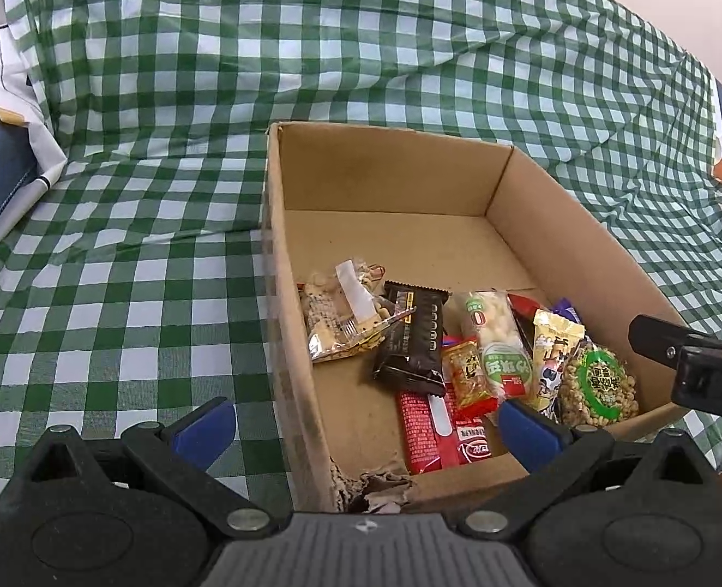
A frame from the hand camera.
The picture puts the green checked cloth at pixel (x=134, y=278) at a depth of 36 cm.
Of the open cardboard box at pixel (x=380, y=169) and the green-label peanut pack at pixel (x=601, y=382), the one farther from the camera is the open cardboard box.
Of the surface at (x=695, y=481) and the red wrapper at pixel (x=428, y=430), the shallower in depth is the surface at (x=695, y=481).
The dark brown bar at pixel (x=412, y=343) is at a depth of 29 cm.
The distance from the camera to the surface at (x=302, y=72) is 54 cm.
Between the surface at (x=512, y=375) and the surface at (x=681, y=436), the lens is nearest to the surface at (x=681, y=436).
